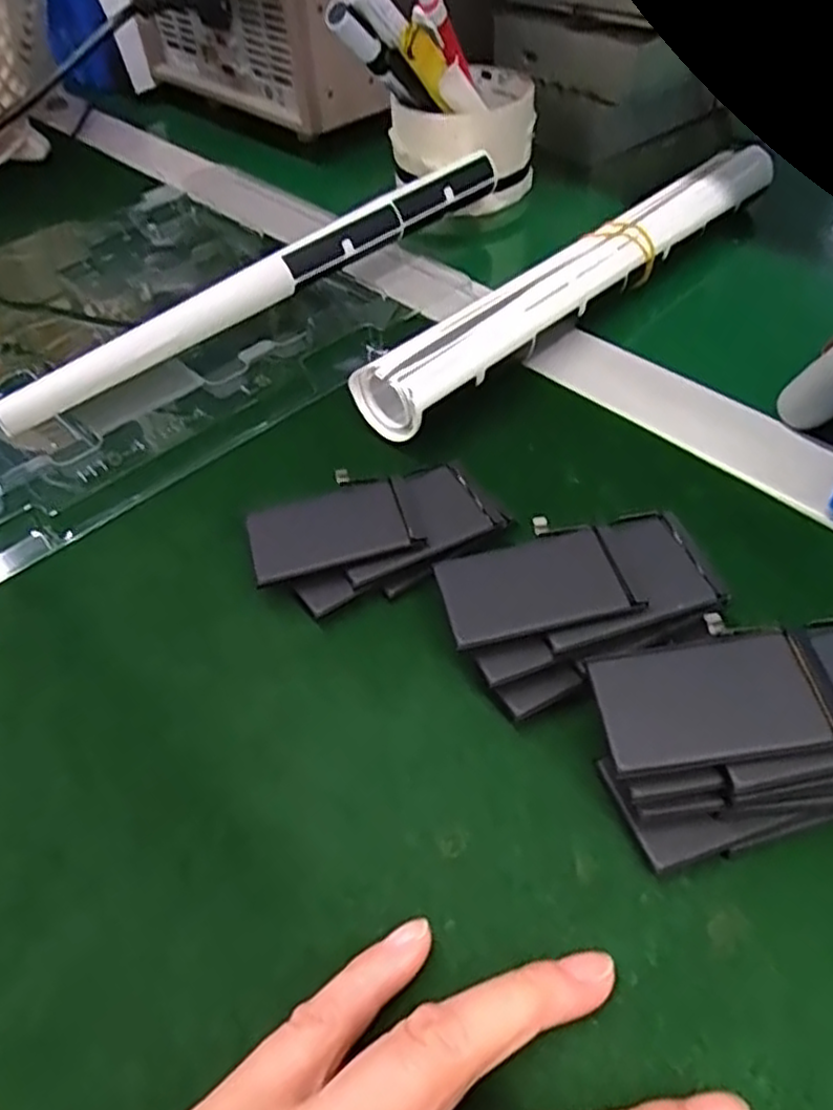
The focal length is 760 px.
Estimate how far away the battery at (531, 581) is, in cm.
23.5
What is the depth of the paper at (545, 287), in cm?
36.7
